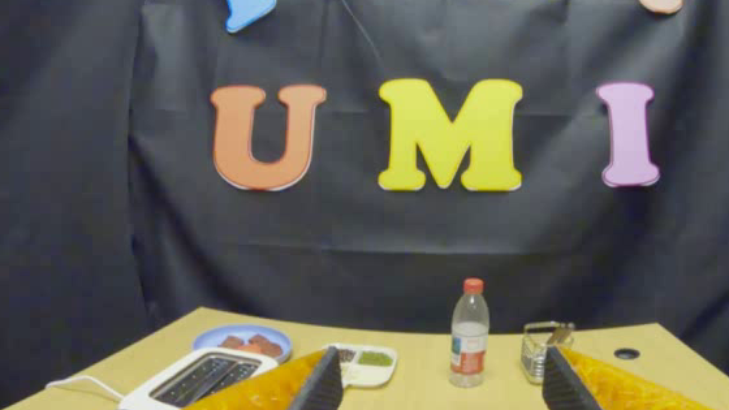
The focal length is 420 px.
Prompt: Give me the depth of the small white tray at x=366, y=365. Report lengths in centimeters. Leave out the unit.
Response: 74.1

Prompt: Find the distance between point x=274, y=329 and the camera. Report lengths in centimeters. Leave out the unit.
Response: 85.2

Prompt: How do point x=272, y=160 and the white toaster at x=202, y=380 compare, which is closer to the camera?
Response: white toaster at x=202, y=380

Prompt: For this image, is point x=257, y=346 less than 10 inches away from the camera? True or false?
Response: false

